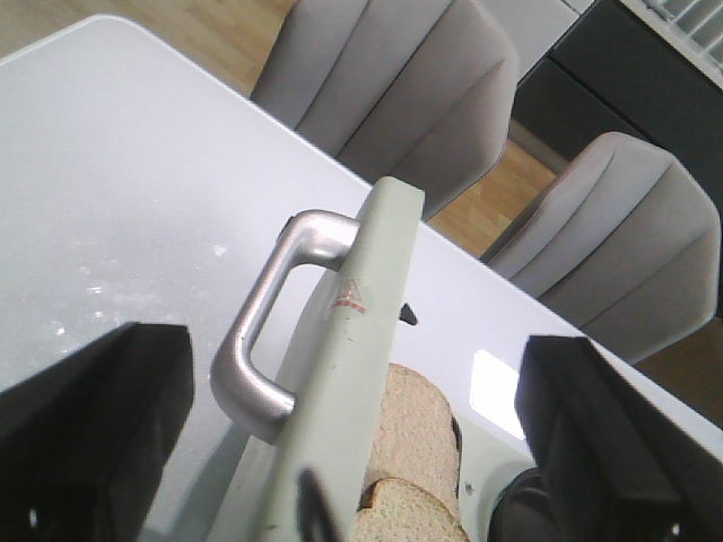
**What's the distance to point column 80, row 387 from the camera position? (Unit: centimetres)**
about 8.3 centimetres

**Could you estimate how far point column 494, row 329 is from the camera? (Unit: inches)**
about 29.1 inches

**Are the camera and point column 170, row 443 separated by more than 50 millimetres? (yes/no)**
yes

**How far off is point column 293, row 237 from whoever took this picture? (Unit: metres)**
about 0.298 metres

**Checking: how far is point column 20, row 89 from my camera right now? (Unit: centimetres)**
about 53.8 centimetres

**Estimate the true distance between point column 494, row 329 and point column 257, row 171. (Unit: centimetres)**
about 36.9 centimetres

